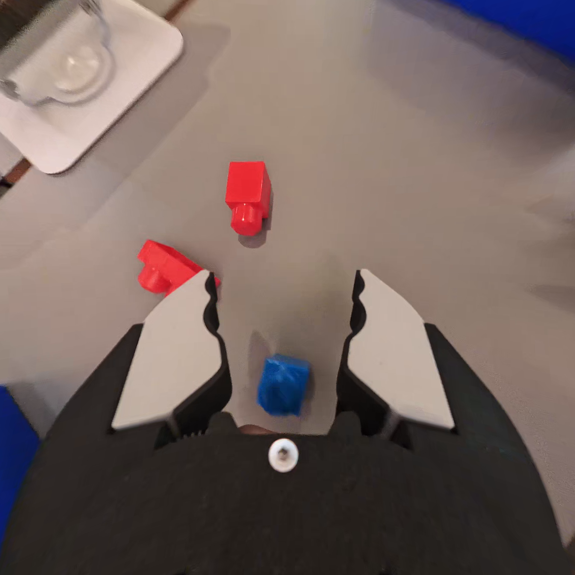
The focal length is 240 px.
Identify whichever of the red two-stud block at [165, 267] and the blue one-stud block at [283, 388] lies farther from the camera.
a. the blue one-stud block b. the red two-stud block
b. the red two-stud block
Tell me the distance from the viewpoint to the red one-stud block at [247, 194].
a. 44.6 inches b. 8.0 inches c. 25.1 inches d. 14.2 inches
b. 8.0 inches
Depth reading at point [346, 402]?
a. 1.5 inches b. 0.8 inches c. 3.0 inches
c. 3.0 inches
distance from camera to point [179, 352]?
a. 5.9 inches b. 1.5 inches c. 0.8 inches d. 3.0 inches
d. 3.0 inches
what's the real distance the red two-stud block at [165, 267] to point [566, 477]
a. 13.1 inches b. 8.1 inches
a. 13.1 inches
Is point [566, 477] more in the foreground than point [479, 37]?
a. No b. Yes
b. Yes
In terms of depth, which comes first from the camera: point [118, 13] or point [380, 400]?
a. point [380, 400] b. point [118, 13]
a. point [380, 400]
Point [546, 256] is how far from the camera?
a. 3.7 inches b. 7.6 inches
b. 7.6 inches
